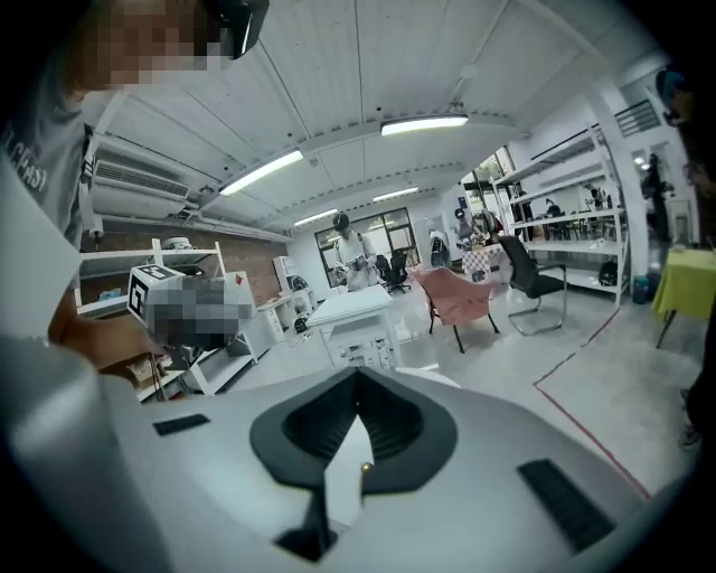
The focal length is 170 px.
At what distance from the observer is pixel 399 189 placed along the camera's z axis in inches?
155.21

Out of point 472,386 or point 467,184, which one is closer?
point 472,386

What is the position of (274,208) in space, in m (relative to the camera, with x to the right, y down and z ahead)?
(-1.996, -1.776, 3.557)

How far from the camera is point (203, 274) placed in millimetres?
1751

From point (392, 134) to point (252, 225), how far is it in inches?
151.49

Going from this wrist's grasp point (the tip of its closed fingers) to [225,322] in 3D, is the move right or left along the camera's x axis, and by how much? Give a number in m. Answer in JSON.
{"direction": "left", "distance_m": 0.199}

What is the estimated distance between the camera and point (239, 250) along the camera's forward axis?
132.87 inches

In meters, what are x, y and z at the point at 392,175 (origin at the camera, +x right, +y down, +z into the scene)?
(0.771, -2.540, 3.510)

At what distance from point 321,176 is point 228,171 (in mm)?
1642

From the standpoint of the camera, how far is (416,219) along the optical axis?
5.043 metres

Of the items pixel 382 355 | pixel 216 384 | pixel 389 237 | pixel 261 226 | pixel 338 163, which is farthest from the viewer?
pixel 389 237

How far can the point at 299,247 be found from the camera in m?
5.139

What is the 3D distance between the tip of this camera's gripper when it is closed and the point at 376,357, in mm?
478

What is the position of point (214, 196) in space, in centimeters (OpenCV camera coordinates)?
(-225.2, -135.9, 196.7)

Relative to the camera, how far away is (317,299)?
537.6 centimetres

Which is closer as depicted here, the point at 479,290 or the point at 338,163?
the point at 479,290

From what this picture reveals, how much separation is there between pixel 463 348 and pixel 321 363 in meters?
1.629

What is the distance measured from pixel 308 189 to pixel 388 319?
3.344 metres

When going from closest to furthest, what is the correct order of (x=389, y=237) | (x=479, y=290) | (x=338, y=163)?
(x=479, y=290) → (x=338, y=163) → (x=389, y=237)

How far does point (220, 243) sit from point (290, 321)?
233.2cm

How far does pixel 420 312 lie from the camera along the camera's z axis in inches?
105.48

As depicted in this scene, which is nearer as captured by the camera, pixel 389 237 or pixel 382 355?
pixel 382 355

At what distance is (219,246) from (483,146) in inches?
228.77

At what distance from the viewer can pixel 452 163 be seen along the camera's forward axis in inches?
131.70

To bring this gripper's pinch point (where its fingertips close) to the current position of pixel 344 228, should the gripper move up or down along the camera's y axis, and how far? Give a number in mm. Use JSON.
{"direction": "up", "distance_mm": 642}

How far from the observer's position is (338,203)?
4104mm

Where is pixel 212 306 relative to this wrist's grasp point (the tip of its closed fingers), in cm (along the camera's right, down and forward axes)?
(-22.5, -1.8, 10.9)
